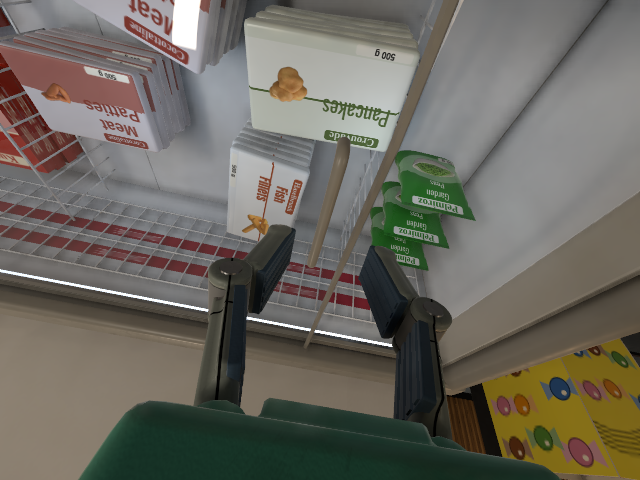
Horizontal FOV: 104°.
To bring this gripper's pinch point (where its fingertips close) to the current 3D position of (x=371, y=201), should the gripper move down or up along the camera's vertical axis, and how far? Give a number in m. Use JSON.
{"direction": "up", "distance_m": 0.053}

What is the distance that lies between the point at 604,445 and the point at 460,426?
2.955m

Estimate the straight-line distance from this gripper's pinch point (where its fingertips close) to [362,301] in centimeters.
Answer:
63.2

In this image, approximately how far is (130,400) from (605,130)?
106.7cm

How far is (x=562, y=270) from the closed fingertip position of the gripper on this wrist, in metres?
0.474

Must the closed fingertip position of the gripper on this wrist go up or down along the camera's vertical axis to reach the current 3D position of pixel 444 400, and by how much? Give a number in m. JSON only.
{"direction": "down", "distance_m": 0.029}

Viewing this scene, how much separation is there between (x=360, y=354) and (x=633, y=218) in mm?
540

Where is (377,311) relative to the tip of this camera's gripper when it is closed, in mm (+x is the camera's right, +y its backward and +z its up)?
(22, 13, -20)

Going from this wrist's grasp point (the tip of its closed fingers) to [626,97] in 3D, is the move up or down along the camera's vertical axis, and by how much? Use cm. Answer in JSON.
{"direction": "up", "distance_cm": 21.9}

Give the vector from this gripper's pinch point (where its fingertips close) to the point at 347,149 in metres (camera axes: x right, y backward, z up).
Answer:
(0.019, -0.080, 0.087)

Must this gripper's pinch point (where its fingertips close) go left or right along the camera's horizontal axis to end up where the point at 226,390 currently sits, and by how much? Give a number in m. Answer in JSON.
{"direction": "left", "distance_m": 0.027}

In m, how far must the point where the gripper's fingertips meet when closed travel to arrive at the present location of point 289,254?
0.021

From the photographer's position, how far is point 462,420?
312.1 centimetres

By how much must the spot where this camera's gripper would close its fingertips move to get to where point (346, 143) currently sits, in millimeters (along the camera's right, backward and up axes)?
(18, -82, 93)

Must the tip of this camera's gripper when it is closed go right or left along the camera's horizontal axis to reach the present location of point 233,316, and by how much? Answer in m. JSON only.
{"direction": "left", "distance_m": 0.029}

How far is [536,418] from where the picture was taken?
0.978 m

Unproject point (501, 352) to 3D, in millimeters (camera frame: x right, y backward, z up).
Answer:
(353, -486, -219)

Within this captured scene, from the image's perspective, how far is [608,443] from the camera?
0.778 metres

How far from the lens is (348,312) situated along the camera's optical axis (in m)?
0.694

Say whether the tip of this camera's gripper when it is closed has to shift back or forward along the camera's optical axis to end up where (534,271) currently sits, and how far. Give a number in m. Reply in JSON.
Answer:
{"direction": "forward", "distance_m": 0.321}
